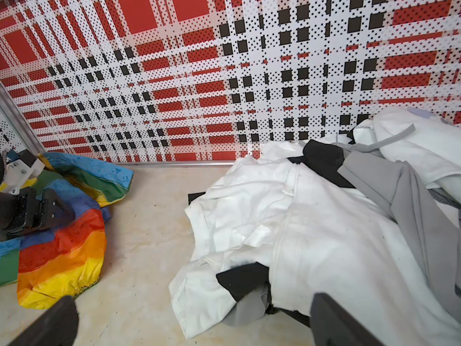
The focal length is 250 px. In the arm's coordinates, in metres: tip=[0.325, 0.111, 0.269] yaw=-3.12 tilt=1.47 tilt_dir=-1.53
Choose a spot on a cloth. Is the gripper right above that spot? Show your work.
Cloth: pixel (457, 158)
Going straight down, the gripper lands: below the picture
Gap right in the picture ≈ 0.332 m
Gap up in the picture ≈ 0.232 m
Picture right, in the arm's axes = (cos(yaw), sin(yaw)) = (cos(-3.12), sin(-3.12)) = (-1.000, -0.022)
Picture up, in the arm's axes = (-sin(yaw), cos(yaw)) = (0.022, -1.000)
Move = gap right × picture right + gap up × picture up = 0.332 × (-1.000, -0.022) + 0.232 × (0.022, -1.000) = (-0.327, -0.239) m
New position = tip + move = (0.325, 0.111) + (-0.327, -0.239) = (-0.002, -0.128) m
Distance to move = √((-0.327)² + (-0.239)²) = 0.405 m
Lined up (within 0.02 m)? 0.405 ≥ 0.02, so no
